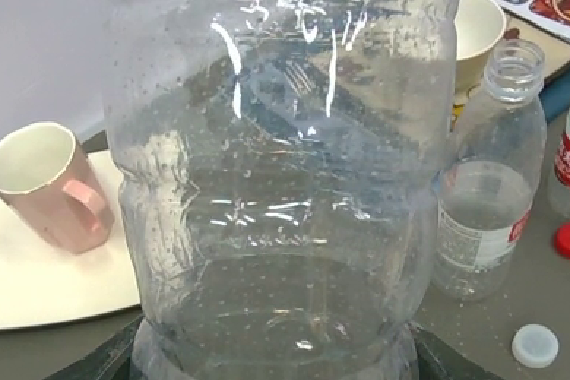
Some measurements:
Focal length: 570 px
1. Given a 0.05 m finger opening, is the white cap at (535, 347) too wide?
No
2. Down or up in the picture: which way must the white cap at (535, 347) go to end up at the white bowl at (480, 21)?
Up
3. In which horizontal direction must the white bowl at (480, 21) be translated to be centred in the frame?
Left
